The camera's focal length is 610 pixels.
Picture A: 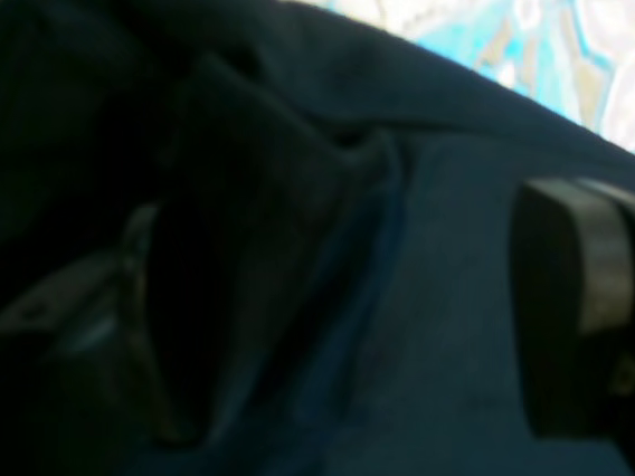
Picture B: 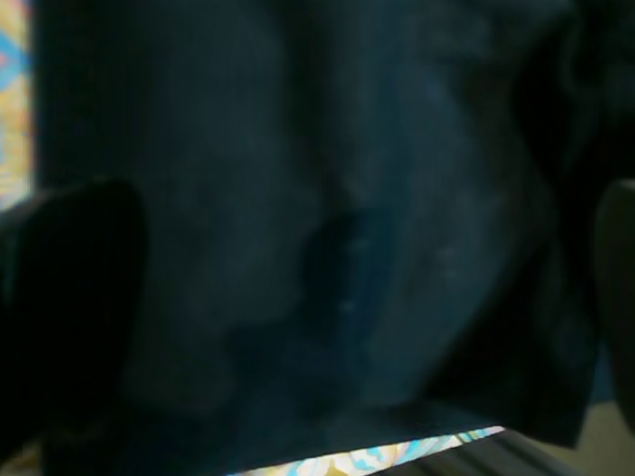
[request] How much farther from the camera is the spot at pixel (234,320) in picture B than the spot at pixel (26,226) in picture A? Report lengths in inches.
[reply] 2.0
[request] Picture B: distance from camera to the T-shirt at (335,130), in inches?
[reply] 6.7
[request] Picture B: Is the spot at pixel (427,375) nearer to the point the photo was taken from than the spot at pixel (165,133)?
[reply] no
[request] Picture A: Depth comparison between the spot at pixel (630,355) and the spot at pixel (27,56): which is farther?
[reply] spot at pixel (27,56)
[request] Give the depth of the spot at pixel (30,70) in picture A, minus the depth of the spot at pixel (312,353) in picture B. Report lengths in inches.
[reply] -2.5
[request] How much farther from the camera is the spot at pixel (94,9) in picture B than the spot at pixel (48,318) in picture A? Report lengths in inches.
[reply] 3.2
